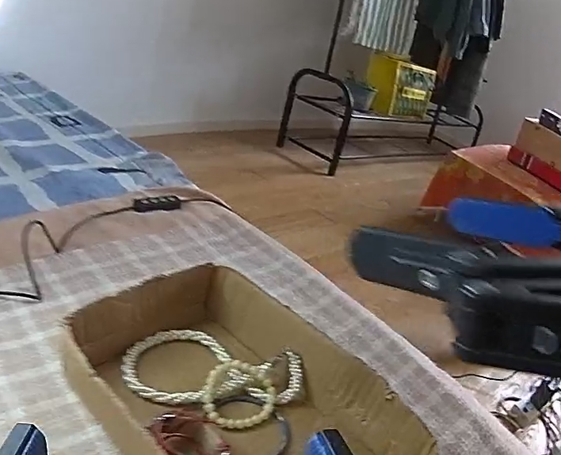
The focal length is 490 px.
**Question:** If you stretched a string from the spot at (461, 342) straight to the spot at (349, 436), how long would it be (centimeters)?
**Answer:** Around 29.1 cm

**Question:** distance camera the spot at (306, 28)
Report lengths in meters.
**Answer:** Around 2.196 m

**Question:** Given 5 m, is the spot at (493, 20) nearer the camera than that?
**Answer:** Yes

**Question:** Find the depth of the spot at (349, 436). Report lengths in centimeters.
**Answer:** Around 36.7 cm

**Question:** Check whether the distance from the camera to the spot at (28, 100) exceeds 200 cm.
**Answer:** No

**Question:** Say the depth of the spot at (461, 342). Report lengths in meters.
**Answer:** Around 0.112 m

